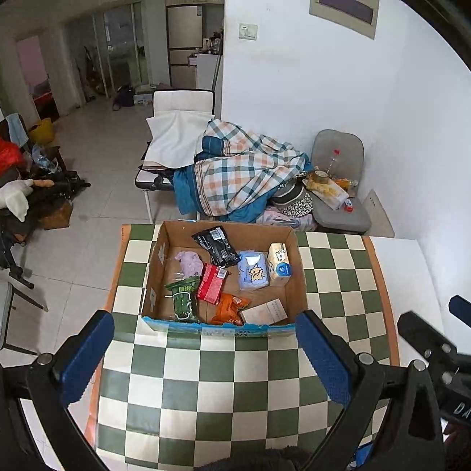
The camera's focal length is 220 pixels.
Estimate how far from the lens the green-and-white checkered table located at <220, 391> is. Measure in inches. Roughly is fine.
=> about 16 in
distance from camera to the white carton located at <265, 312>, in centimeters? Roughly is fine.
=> about 49 cm
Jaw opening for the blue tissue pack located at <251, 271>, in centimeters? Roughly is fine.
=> about 7 cm
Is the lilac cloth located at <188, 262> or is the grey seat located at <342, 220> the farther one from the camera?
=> the grey seat
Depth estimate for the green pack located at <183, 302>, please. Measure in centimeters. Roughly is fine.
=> about 46 cm
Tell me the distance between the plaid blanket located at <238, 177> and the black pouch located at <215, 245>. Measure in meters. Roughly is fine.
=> about 0.62 m
